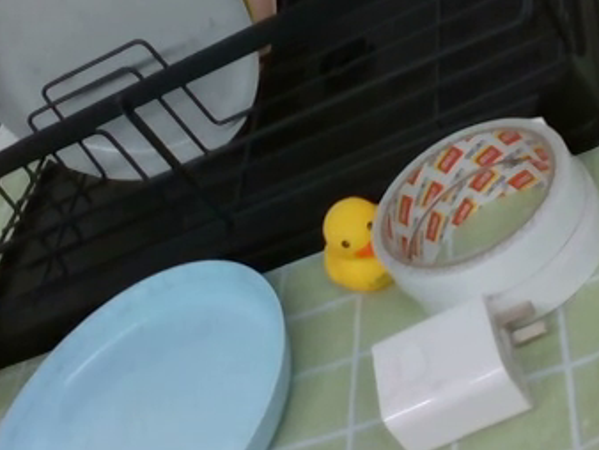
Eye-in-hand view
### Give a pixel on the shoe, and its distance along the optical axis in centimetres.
no shoe visible

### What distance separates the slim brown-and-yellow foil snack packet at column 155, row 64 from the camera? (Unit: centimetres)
not in frame

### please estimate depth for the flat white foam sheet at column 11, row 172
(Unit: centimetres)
not found

